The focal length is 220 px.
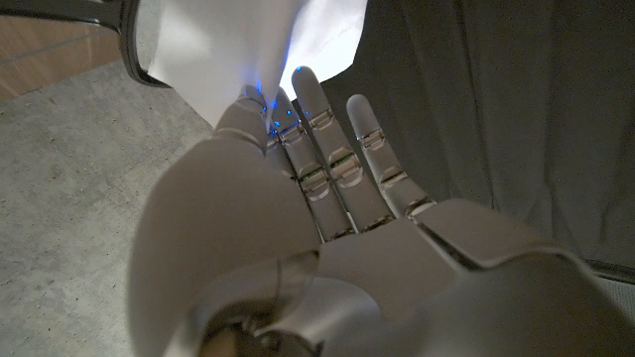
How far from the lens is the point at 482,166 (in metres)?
0.490

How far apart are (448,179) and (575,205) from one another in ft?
0.709

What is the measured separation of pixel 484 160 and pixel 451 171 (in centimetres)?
7.6

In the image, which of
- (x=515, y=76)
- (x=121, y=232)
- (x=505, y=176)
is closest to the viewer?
(x=515, y=76)

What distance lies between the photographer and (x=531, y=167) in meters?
0.430

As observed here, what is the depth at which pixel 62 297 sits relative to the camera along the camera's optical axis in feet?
2.193

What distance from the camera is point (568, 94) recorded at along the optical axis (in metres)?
0.337

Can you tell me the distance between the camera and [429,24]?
391 millimetres

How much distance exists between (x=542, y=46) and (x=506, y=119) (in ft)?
0.377

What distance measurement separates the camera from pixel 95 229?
71.6 centimetres

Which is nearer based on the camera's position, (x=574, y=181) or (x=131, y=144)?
(x=574, y=181)

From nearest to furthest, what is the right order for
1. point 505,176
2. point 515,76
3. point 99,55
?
point 515,76
point 505,176
point 99,55

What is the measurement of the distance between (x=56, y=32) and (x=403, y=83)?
735mm

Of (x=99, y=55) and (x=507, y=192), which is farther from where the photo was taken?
(x=99, y=55)

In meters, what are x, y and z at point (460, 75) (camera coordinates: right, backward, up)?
(0.274, -0.408, 0.184)

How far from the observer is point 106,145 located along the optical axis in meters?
0.729

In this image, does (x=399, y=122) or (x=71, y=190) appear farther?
(x=71, y=190)

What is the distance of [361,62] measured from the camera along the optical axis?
1.696ft

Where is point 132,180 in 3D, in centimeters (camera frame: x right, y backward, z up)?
(-63.4, -77.7, 1.0)

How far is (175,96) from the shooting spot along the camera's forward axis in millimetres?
866

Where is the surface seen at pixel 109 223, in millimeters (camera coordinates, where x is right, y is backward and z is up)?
(-679, -739, -121)

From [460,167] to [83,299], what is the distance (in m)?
1.154

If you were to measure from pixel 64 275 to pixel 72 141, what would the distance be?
1.233 feet
